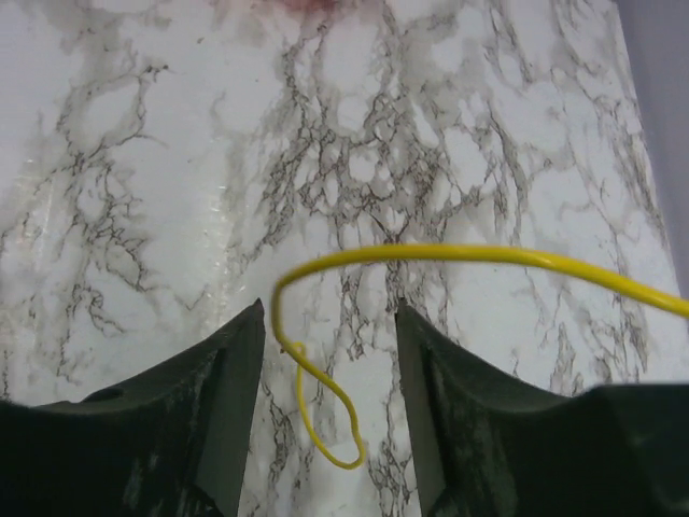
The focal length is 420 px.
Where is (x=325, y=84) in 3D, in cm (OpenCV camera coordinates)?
(-1.6, -13.2, 31.7)

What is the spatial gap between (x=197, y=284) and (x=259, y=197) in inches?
2.72

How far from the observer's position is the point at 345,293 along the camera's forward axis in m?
0.280

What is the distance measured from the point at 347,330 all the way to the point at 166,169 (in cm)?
15.0

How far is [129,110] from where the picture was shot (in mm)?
257

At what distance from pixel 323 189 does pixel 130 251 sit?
128 mm

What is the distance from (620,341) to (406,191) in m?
0.237

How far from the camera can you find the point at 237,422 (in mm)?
111

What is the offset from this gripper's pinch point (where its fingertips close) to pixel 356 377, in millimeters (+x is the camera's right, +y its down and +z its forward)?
(12, 55, 120)

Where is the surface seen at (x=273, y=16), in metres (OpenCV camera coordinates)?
(-0.055, -0.183, 0.315)

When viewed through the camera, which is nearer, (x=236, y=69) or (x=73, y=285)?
(x=73, y=285)

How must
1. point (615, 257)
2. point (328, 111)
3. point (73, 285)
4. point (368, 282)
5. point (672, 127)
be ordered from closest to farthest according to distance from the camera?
point (73, 285), point (368, 282), point (328, 111), point (615, 257), point (672, 127)

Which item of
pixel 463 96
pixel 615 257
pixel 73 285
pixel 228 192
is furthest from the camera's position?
pixel 615 257

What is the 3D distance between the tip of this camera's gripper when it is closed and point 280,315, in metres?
0.116

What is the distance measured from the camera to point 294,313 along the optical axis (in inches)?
10.38

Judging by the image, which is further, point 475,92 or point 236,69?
point 475,92

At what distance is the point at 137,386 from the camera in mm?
81

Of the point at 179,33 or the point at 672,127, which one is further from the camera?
the point at 672,127

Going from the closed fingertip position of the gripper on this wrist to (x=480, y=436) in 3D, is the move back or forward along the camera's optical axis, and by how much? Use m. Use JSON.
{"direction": "back", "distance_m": 0.091}

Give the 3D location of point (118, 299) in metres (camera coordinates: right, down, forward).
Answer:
(-0.125, 0.021, 0.229)

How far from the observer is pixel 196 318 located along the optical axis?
0.242 metres

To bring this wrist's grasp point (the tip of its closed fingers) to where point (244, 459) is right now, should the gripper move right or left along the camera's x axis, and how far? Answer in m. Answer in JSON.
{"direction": "left", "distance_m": 0.023}

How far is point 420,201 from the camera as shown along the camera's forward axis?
323 mm

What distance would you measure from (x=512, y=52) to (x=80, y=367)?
17.47 inches

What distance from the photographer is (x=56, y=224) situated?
0.226m

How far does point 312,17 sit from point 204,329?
252 mm

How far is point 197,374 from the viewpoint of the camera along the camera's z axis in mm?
88
